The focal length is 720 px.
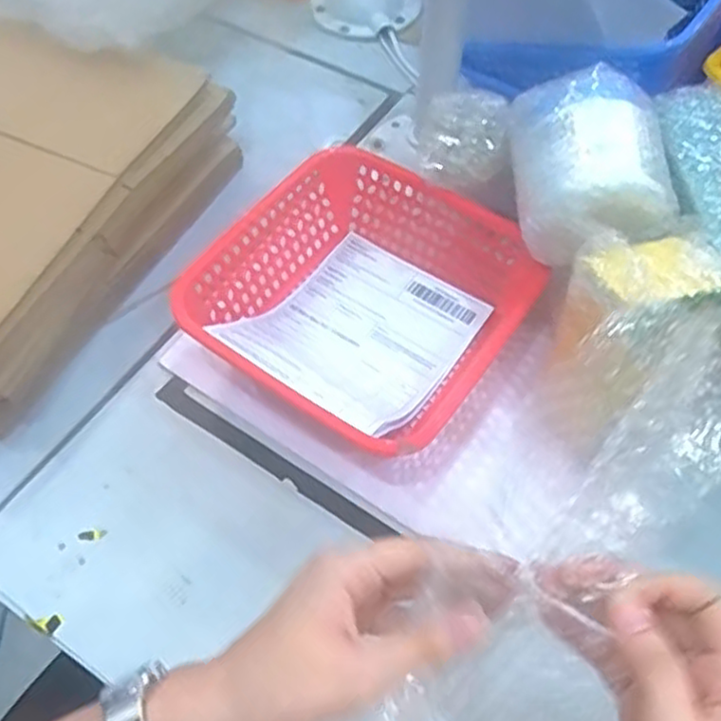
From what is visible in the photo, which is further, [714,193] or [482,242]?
[482,242]

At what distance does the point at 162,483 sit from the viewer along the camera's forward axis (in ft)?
1.759

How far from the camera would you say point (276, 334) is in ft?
1.867

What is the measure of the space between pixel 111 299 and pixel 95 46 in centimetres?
22.9

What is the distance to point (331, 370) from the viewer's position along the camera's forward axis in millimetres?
554

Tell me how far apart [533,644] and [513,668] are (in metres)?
0.019

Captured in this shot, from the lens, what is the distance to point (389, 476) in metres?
0.539

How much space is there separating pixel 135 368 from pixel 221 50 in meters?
0.397

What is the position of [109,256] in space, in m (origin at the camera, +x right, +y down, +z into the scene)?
(-0.201, -0.083, 0.580)

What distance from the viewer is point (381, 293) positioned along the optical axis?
62.1cm

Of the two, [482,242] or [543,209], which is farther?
[482,242]

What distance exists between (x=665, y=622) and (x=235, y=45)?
2.381ft

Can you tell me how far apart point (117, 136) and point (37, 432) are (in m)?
0.303

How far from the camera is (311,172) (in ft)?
1.978

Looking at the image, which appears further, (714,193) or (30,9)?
(30,9)

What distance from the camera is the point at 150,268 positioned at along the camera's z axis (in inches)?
25.30

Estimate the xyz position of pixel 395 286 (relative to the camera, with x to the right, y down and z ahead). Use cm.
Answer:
(3.0, -6.4, 62.4)

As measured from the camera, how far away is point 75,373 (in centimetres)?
58.4

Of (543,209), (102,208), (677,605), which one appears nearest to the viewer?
(677,605)

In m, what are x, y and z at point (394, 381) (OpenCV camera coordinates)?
(0.026, 0.017, 0.569)

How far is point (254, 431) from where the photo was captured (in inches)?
22.49

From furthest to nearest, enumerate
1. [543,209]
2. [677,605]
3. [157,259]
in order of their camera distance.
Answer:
[157,259]
[543,209]
[677,605]

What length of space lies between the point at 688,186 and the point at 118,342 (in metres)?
0.455
